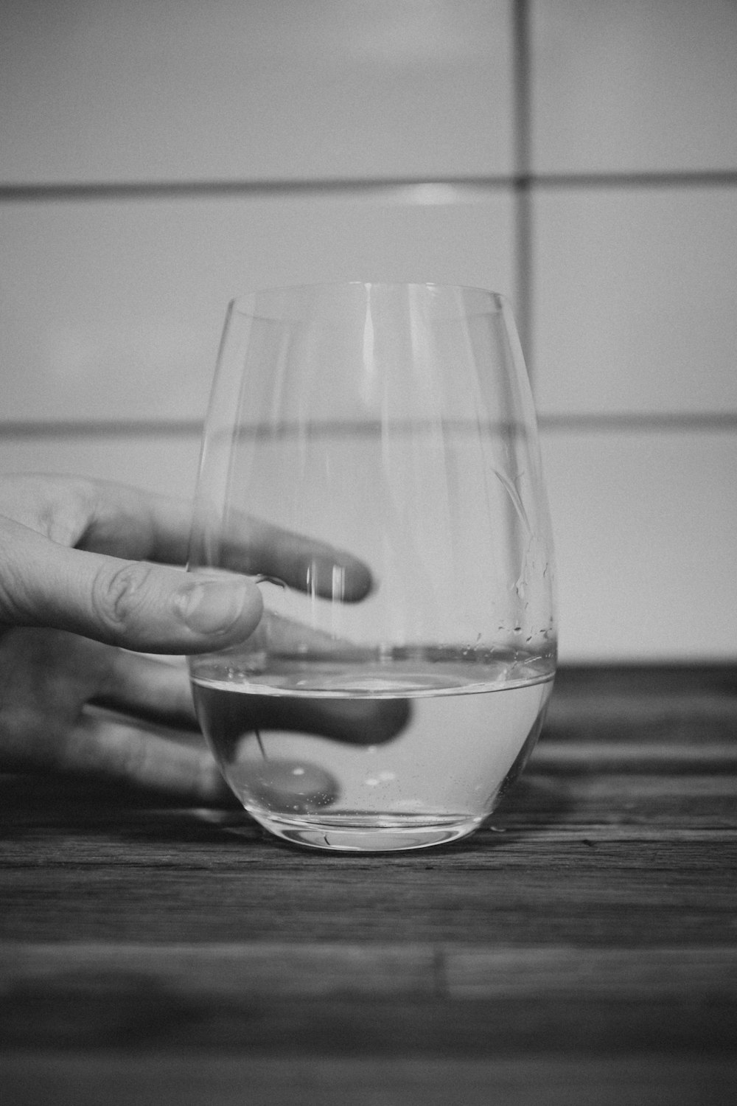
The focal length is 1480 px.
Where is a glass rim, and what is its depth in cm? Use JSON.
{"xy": [344, 284], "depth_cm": 31.5}
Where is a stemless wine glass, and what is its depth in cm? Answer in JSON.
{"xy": [374, 562], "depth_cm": 31.4}
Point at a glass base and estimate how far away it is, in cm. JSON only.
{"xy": [368, 831], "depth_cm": 31.8}
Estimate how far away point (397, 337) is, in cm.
31.6
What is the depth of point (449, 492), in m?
0.315
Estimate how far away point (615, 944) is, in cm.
27.8
